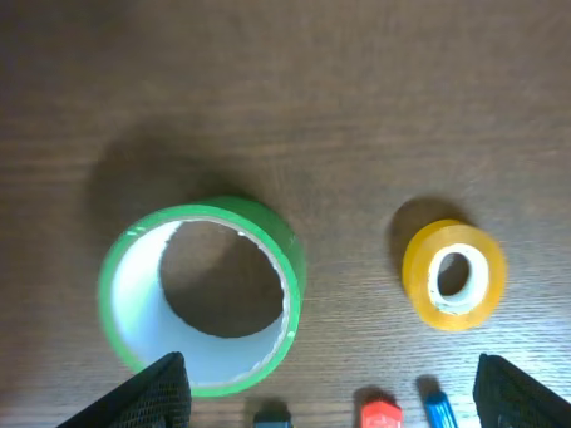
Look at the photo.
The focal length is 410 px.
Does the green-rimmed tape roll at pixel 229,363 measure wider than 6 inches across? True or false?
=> false
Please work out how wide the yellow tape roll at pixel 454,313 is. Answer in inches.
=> 2.2 inches
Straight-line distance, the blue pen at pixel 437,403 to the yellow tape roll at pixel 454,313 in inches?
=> 2.2 inches
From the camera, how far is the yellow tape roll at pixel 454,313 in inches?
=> 8.5 inches
